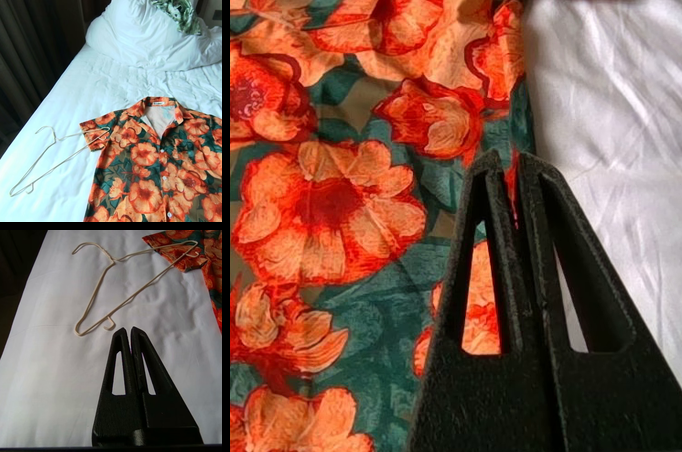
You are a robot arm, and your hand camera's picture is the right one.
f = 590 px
Please tell me the depth of the surface at (638, 372) as seen from the camera. I need it in cm. A rough figure will do. Just the number. 8
The surface at (265, 356) is how far from the camera in cm? A rough figure will do. Just the number. 29
Compute the depth of the surface at (277, 2) in camera coordinates. I need it in cm. A rough figure will do. Just the number. 42
farther from camera: the surface at (530, 316) or the surface at (426, 264)? surface at (426, 264)
Please report the distance between the lens and the surface at (433, 29). I need it in cm. A rough figure will do. Just the number. 40
camera to the surface at (471, 5) distance pls
I need it in cm. A rough figure will do. Just the number. 39
